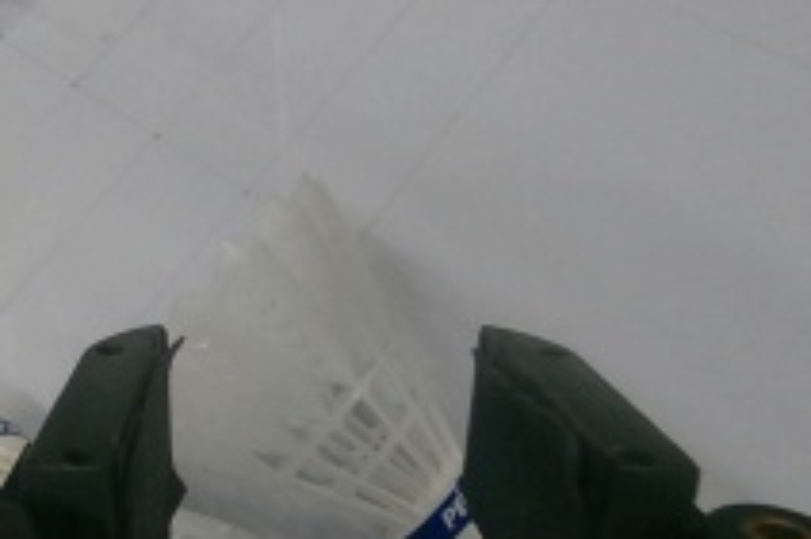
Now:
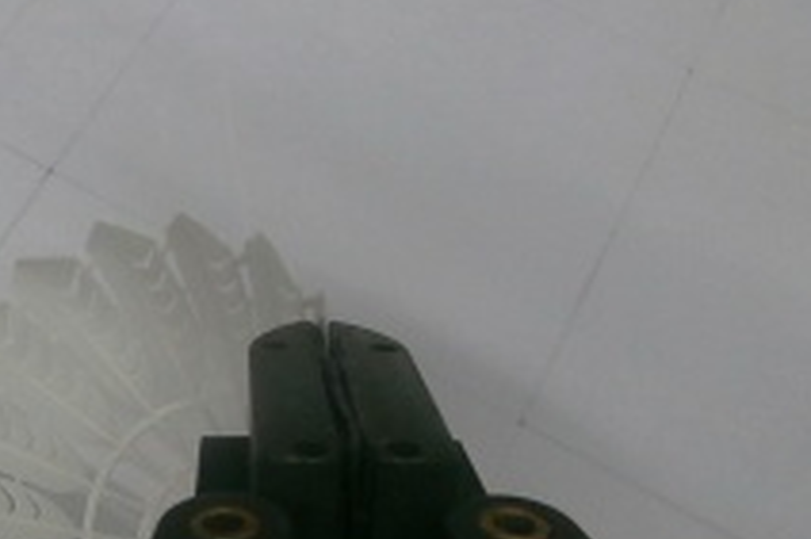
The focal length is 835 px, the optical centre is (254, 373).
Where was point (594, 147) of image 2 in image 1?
out of view
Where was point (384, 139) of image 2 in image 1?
[695, 240]
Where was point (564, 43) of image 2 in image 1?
out of view
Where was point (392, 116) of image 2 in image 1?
[704, 217]
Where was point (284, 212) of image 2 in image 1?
[584, 309]
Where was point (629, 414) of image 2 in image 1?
out of view
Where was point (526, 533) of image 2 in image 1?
on the gripper
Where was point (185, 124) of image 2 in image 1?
[483, 214]
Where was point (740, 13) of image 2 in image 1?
out of view
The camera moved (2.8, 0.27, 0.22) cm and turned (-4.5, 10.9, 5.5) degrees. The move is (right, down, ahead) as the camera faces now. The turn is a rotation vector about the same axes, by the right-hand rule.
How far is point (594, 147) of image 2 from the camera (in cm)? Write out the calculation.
Match in image 1: out of view, so can't triangulate
Depth by eye ≈ 19.7 cm
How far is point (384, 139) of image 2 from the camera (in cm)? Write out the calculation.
Match in image 1: (695, 240)
Lens distortion: small
With the camera's turn undone = (695, 240) rotated by (4.5, -10.9, -5.5) degrees = (497, 152)
Parallax in x = 497 - 384 = 113 px
Pixels from centre = 497 - 254 = 243 px
Depth = (focal length * move right - pixels from centre * move ahead) / parallax = (835 * 2.8 - 243 * 0.22) / 113 = (2338 - 53.46) / 113 = 2284.54 / 113 = 20.2 cm
